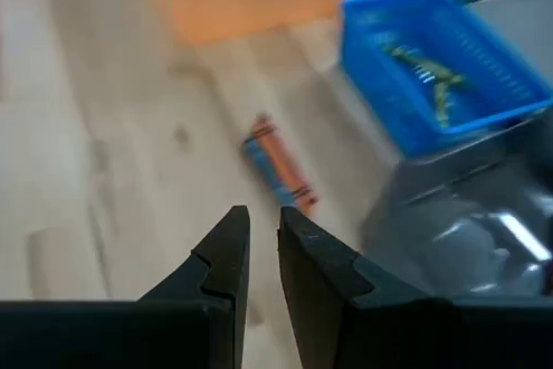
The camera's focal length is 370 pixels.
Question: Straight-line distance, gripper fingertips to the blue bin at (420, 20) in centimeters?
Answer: 34.2 cm

